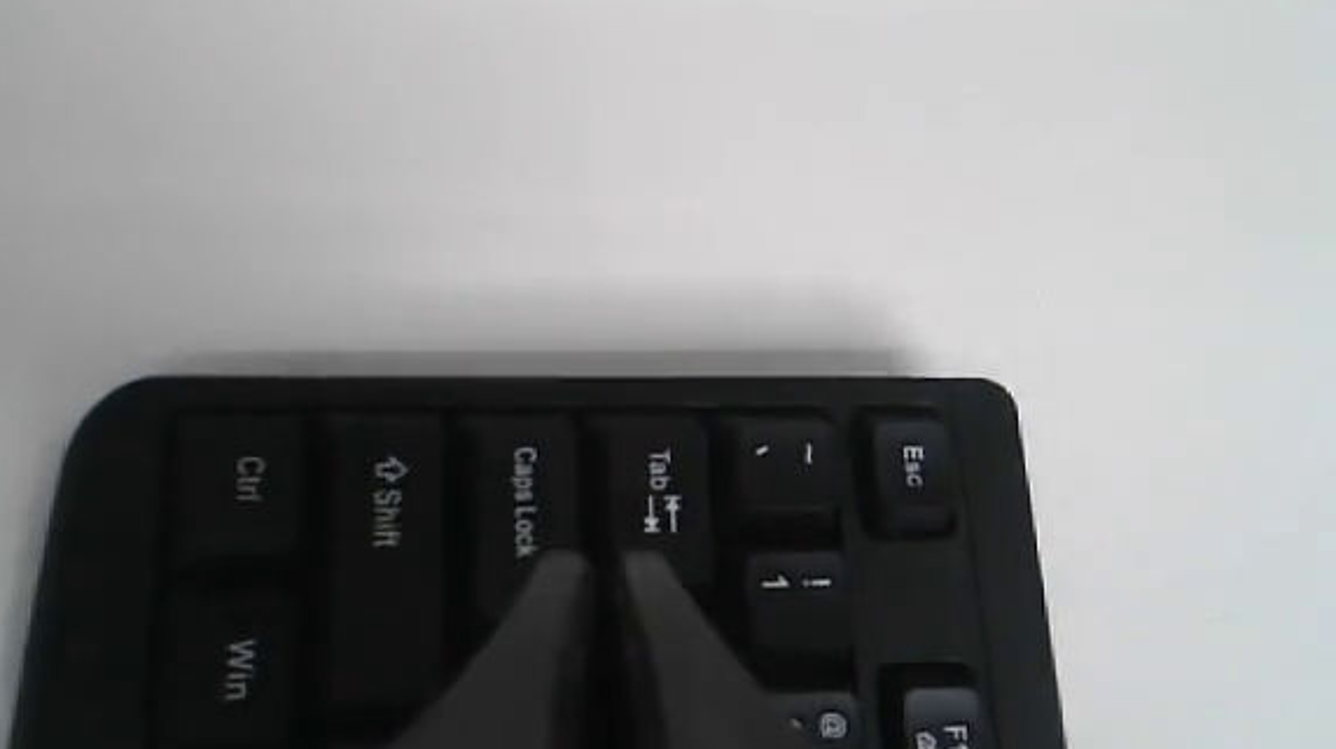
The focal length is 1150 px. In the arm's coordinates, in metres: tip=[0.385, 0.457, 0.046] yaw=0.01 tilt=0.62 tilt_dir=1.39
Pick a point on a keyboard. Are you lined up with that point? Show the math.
Keyboard: at (286, 554)
Spot straight below the gripper: (538, 688)
Gap right in the picture: about -0.037 m
Gap up in the picture: about 0.017 m
Picture right, in the arm's axes = (cos(yaw), sin(yaw)) = (cos(0.01), sin(0.01)) = (1.000, 0.010)
Picture up, in the arm's axes = (-sin(yaw), cos(yaw)) = (-0.010, 1.000)
Move = gap right * picture right + gap up * picture up = -0.037 * (1.000, 0.010) + 0.017 * (-0.010, 1.000) = (-0.037, 0.017) m
New position = tip + move = (0.385, 0.457) + (-0.037, 0.017) = (0.348, 0.474) m
Distance to move = sqrt((-0.037)^2 + 0.017^2) = 0.041 m
Lined up (within 0.02 m)? 0.041 >= 0.02, so no
